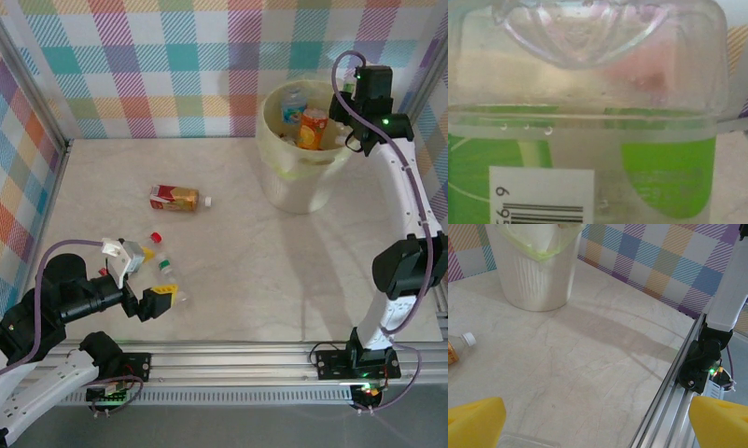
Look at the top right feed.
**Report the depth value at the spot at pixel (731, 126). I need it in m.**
0.546

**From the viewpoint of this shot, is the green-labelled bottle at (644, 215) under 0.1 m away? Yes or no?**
yes

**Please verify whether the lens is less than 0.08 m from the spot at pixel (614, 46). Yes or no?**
yes

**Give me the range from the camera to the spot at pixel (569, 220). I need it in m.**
0.056

